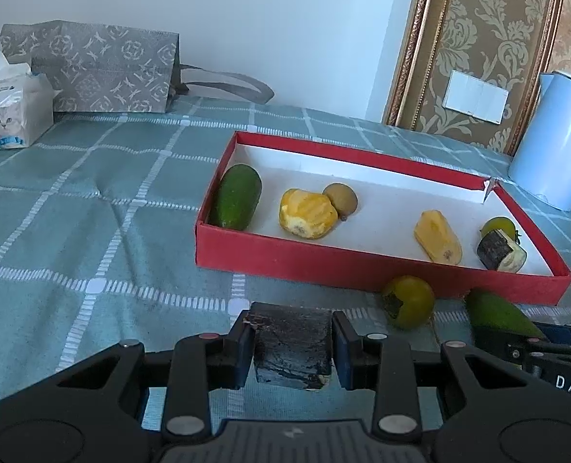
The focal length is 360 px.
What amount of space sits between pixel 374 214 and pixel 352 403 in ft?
0.66

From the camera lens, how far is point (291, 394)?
6.55 inches

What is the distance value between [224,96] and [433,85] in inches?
17.40

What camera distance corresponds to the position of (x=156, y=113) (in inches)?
18.28

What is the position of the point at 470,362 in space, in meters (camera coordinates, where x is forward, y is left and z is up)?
(0.083, -0.049, -0.035)

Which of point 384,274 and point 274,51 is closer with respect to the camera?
point 384,274

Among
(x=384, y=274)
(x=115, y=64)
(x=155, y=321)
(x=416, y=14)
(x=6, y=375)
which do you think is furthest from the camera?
(x=416, y=14)

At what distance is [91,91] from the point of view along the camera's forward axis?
419 millimetres

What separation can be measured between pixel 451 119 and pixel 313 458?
83.0cm

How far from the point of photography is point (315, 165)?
0.38 meters

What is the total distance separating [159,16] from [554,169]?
819 mm

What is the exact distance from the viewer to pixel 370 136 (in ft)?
1.85

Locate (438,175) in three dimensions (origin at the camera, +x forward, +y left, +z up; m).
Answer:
(0.392, -0.178, 0.066)

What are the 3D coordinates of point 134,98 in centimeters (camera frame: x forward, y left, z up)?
(44.1, 20.6, 18.1)

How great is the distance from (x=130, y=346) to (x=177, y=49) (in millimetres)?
468

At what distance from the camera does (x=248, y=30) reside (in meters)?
0.68

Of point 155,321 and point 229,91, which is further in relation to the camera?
point 229,91

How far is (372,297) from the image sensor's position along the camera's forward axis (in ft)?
0.78

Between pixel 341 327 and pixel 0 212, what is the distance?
0.941 ft

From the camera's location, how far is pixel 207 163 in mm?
367

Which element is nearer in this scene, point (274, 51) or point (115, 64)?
point (115, 64)

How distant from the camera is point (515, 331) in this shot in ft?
0.62

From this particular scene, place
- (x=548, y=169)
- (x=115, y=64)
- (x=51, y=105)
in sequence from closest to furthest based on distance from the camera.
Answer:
(x=51, y=105) → (x=115, y=64) → (x=548, y=169)
